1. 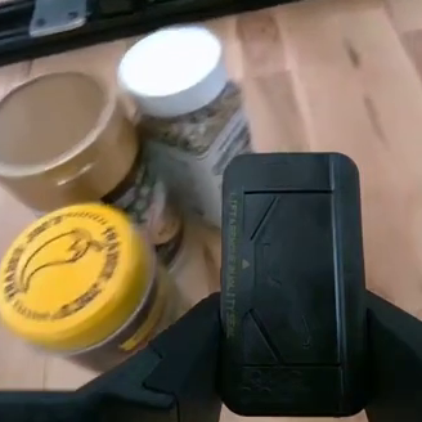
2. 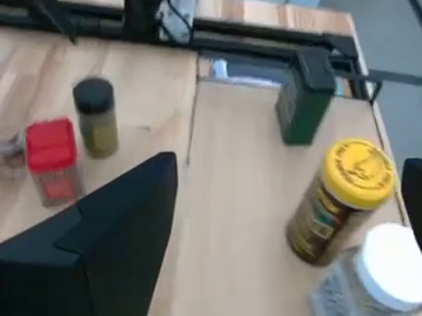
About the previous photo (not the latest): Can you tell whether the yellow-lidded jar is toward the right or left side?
left
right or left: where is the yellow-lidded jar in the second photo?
right
